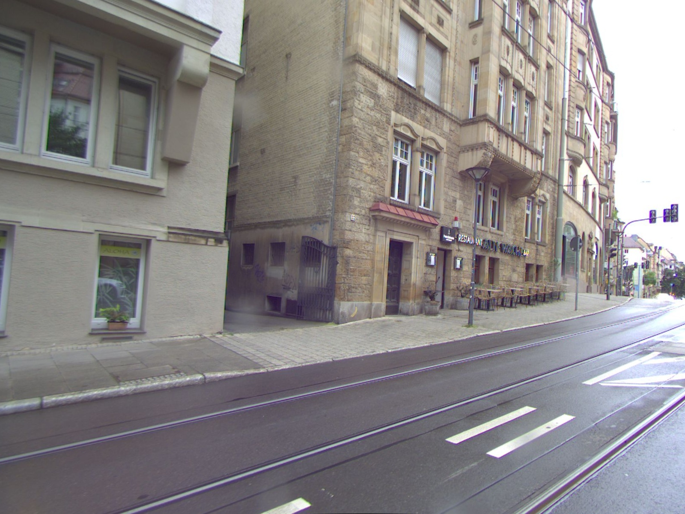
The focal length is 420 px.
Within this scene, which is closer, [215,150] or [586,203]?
[215,150]

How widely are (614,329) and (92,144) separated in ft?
40.4

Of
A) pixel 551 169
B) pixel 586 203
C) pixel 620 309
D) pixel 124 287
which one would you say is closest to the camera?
pixel 124 287

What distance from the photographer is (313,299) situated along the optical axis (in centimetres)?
1198

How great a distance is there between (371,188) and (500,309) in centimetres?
660

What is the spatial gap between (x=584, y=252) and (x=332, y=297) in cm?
2562

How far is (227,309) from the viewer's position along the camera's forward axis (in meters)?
15.7

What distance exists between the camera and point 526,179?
708 inches

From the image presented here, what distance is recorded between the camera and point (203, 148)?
29.7ft

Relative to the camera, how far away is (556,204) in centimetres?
2203

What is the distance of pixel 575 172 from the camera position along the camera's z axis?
2651cm

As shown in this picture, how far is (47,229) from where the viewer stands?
24.2 ft

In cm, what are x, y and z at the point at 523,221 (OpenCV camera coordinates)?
(921, -175, 2093)

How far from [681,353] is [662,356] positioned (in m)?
0.62

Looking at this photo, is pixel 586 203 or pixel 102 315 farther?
pixel 586 203

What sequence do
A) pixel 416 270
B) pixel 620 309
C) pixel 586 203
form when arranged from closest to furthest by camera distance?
1. pixel 416 270
2. pixel 620 309
3. pixel 586 203

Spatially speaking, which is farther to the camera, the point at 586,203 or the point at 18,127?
the point at 586,203

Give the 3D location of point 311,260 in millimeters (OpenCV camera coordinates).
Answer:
(-901, 92, 12496)

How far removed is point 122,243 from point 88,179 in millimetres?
1327

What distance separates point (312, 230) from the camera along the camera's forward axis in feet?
40.3

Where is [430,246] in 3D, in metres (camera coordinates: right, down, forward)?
(3.02, -0.33, 14.25)

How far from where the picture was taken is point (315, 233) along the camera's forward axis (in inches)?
478

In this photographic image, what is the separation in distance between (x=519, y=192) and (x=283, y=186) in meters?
10.9
